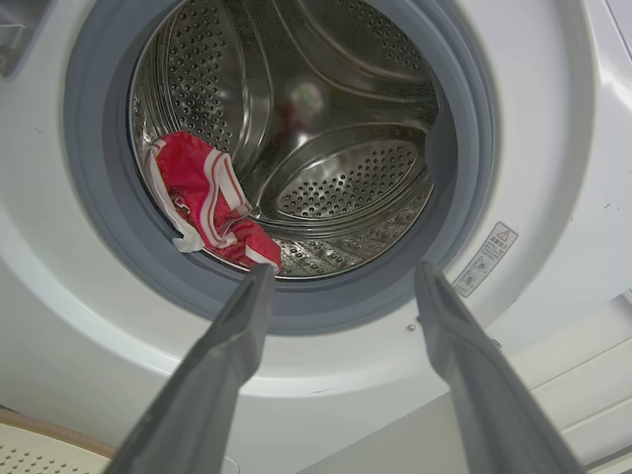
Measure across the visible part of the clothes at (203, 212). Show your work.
Real span ≈ 8.8 cm
Edge pixels: (176, 228), (243, 191)
Span in pixels = √((243 - 176)² + (228 - 191)²) = 77 px
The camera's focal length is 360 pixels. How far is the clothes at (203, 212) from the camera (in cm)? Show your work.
Distance = focal length · real span / span in pixels = 360 · 8.8 / 77 = 41.1 cm
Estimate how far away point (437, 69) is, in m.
0.26
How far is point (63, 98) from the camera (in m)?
0.26
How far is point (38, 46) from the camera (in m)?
0.24
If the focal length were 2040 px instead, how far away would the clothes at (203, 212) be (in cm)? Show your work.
Distance = focal length · real span / span in pixels = 2040 · 8.8 / 77 = 233.1 cm
